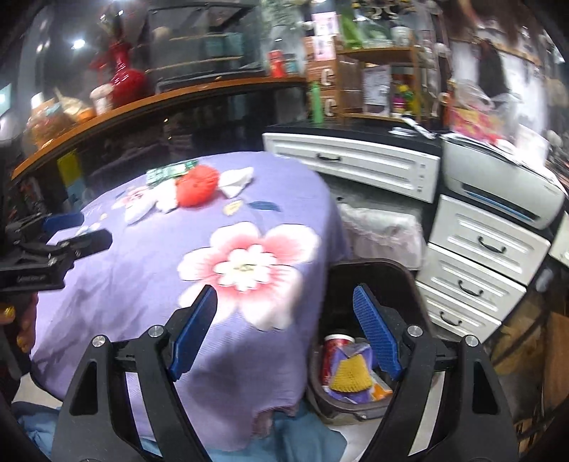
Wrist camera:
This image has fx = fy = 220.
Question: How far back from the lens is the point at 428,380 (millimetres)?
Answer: Around 44 mm.

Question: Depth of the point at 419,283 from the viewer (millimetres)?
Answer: Around 703 mm.

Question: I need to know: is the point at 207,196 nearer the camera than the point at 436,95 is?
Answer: Yes.

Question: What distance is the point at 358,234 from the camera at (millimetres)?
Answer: Around 788 mm.

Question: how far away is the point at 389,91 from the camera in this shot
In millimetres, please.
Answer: Around 665 mm.

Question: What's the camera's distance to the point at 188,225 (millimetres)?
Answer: Around 311 mm.

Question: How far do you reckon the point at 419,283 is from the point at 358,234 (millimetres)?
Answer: Around 313 mm.

